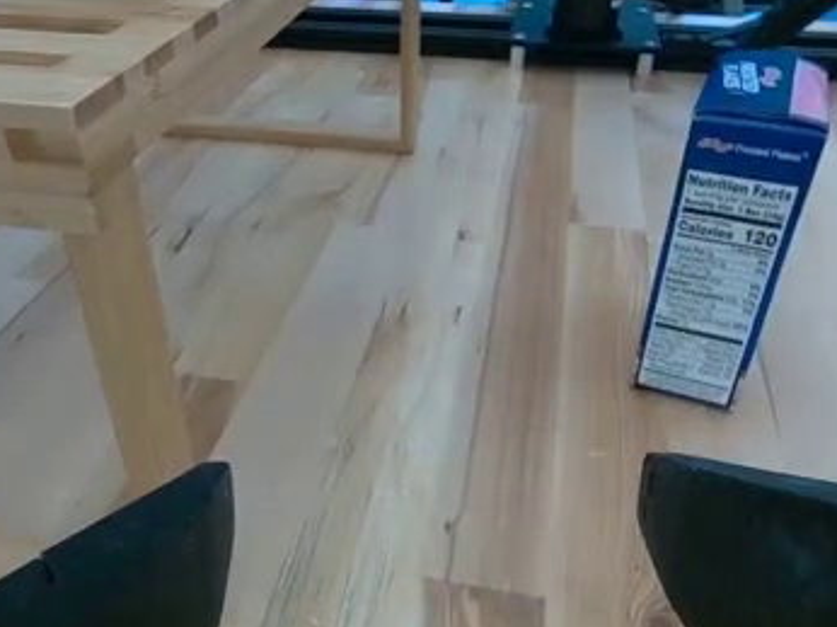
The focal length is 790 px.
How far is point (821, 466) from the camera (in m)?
0.308
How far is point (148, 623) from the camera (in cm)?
7.7
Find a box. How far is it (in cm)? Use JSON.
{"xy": [760, 110], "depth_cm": 26.3}
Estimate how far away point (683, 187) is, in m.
0.284
